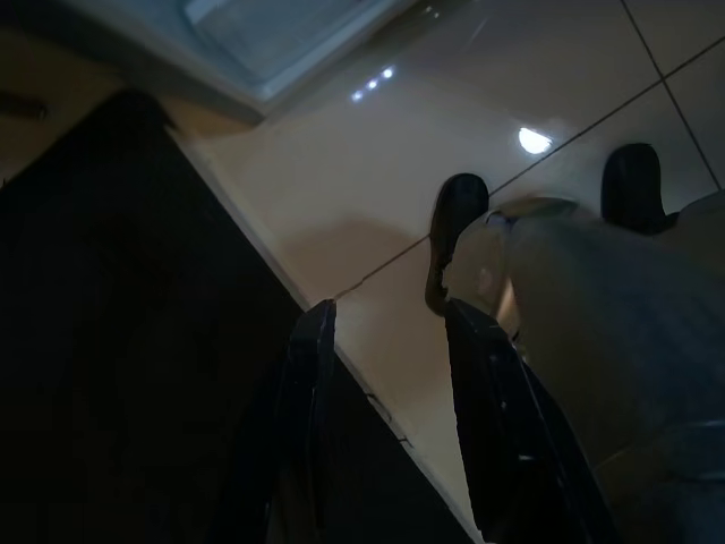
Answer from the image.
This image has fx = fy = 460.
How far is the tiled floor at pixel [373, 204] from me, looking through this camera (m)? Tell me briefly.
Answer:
The estimated depth of the tiled floor at pixel [373, 204] from the camera is 0.616 m.
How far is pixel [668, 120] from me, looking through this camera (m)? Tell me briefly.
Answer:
The estimated depth of pixel [668, 120] from the camera is 0.568 m.
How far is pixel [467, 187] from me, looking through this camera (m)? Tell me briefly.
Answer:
The estimated depth of pixel [467, 187] from the camera is 0.582 m.
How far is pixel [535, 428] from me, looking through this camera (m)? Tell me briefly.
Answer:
The estimated depth of pixel [535, 428] from the camera is 0.072 m.
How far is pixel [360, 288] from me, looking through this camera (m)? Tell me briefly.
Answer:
The estimated depth of pixel [360, 288] from the camera is 0.645 m.
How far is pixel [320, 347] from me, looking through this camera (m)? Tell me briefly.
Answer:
The estimated depth of pixel [320, 347] from the camera is 0.087 m.
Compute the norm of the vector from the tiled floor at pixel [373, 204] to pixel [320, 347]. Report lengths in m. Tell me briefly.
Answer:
The estimated distance from pixel [320, 347] to the tiled floor at pixel [373, 204] is 0.539 m.
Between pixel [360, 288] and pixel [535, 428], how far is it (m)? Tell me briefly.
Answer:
distance from pixel [535, 428] to pixel [360, 288] is roughly 0.574 m
